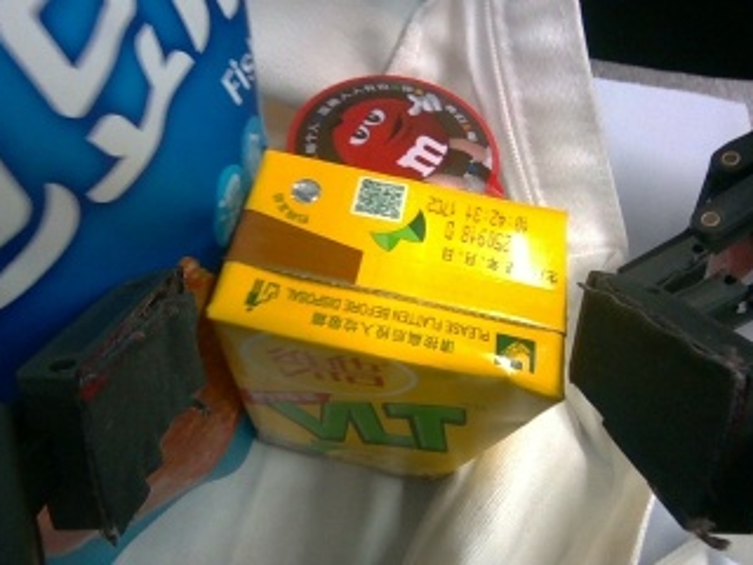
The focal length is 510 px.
How wide does the yellow carton measure? No need to be exact. Don't use digits. sixty-one millimetres
